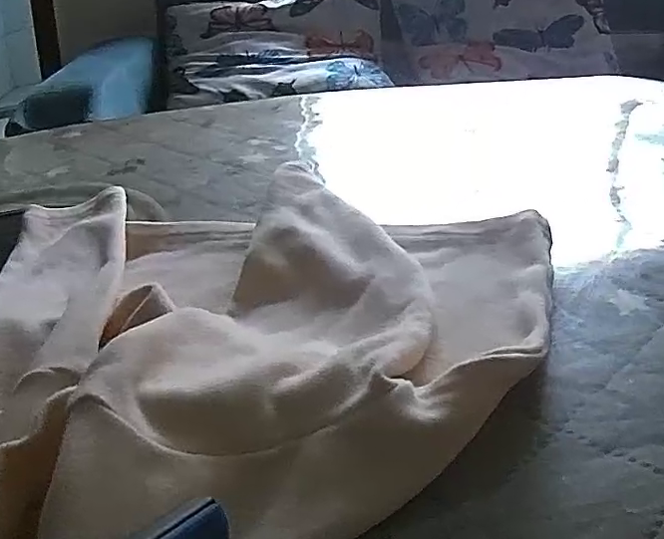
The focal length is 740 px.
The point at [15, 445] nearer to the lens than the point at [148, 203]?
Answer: Yes.
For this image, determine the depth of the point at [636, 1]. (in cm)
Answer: 205.3cm.
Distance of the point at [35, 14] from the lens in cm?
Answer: 218.6cm.
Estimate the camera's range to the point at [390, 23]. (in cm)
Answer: 205.7cm.
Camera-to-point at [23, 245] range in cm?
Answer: 46.1cm.
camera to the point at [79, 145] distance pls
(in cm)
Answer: 66.5cm.
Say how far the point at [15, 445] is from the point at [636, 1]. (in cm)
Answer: 228.5cm.
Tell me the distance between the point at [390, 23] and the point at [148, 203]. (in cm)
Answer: 170.6cm.
